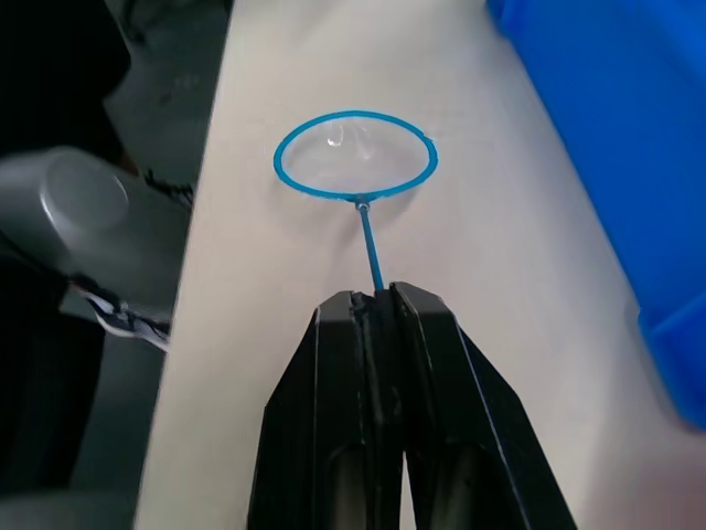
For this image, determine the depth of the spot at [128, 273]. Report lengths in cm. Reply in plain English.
Roughly 38.1 cm.

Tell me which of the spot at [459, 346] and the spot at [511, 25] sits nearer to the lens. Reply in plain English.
the spot at [459, 346]

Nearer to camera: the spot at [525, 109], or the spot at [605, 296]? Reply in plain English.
It's the spot at [605, 296].

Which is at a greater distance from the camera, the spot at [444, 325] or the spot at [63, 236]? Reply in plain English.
That would be the spot at [63, 236].

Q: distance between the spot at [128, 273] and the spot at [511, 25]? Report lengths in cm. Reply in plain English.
Straight line: 35.0 cm.

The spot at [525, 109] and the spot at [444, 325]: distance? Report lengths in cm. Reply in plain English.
I'd say 21.9 cm.

